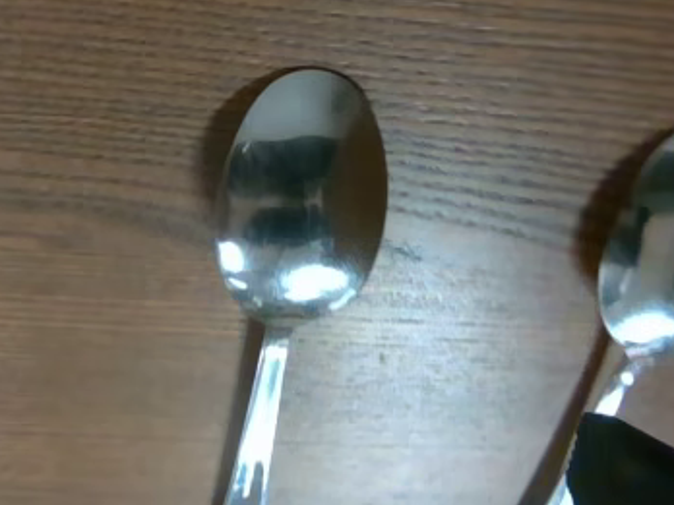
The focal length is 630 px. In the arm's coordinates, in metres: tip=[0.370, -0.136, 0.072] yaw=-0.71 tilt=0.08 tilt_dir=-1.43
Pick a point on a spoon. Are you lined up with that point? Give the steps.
Spoon: at (301, 194)
Where the gripper would land: (247, 217)
Offset right in the picture ≈ 0.014 m
Offset up in the picture ≈ 0.005 m
Picture right, in the arm's axes = (cos(yaw), sin(yaw)) = (cos(-0.71), sin(-0.71)) = (0.758, -0.652)
Picture up, in the arm's axes = (-sin(yaw), cos(yaw)) = (0.652, 0.758)
Move = offset right · picture right + offset up · picture up = 0.014 · (0.758, -0.652) + 0.005 · (0.652, 0.758) = (0.014, -0.005) m
Goal = tip + move = (0.370, -0.136) + (0.014, -0.005) = (0.384, -0.141) m
Distance to move = √(0.014² + (-0.005)²) = 0.015 m
Lined up (within 0.02 m)? 0.015 < 0.02, so yes
